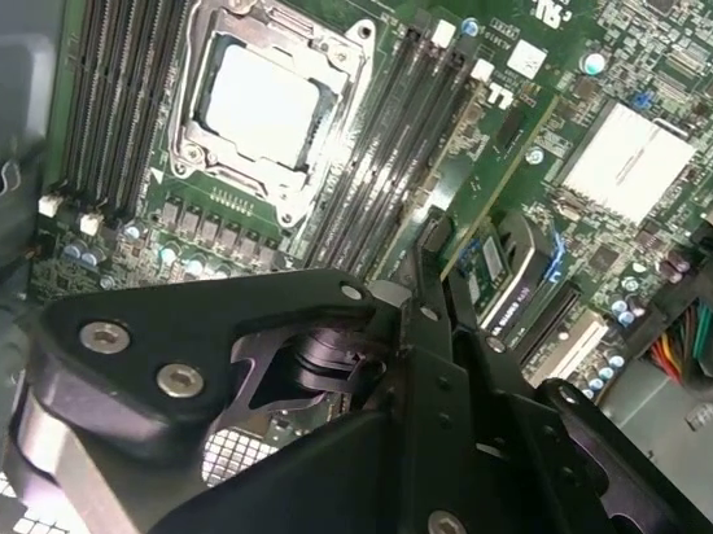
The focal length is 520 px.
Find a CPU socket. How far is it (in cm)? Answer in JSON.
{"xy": [261, 97], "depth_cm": 22.5}
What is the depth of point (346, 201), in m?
0.254
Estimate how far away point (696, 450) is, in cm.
23.3
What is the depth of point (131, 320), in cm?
7.8
